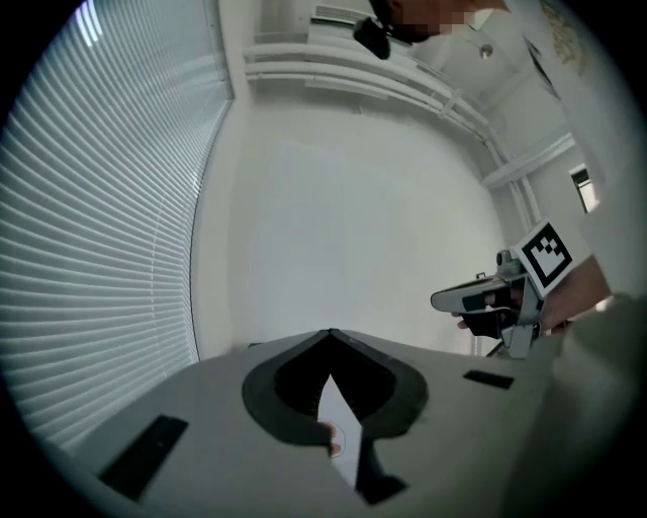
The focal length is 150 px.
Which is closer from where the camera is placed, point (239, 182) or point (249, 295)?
point (249, 295)

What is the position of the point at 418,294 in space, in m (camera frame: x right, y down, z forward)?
(0.604, 0.245, 0.886)

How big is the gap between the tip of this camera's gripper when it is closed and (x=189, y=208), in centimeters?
70.1

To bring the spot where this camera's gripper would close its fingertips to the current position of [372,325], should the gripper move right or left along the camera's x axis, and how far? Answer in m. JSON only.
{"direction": "right", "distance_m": 0.265}

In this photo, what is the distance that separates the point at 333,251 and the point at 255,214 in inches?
19.71

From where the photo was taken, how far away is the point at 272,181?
0.879 m

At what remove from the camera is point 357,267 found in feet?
2.813

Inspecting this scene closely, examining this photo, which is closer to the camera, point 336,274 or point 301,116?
point 336,274

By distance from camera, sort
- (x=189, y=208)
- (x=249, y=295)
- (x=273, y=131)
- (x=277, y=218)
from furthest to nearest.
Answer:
(x=273, y=131) > (x=277, y=218) > (x=249, y=295) > (x=189, y=208)

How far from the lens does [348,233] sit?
88.6 cm

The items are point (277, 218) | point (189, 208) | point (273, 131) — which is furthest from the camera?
point (273, 131)

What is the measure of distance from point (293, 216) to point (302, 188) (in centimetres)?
19.7

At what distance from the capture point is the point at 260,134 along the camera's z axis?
3.070 ft

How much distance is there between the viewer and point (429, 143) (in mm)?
1207

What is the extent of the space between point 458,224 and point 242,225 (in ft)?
5.415

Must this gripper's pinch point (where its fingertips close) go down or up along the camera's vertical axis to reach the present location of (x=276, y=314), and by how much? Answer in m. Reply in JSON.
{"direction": "down", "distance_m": 0.246}

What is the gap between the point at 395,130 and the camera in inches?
45.45

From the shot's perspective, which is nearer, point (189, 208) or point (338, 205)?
point (189, 208)

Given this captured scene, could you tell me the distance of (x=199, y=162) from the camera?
499mm

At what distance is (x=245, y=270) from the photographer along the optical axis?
76.8 centimetres

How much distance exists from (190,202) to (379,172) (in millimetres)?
1158

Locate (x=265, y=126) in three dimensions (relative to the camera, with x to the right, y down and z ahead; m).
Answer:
(-0.475, -1.044, 0.954)

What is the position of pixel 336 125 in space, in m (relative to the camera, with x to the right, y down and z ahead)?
(0.095, -1.103, 1.045)

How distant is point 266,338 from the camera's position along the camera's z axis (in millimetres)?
724

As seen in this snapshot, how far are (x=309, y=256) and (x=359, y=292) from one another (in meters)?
0.344

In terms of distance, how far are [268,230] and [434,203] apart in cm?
125.1

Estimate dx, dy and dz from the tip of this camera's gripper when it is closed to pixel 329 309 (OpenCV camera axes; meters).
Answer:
(0.015, 0.226, 0.686)
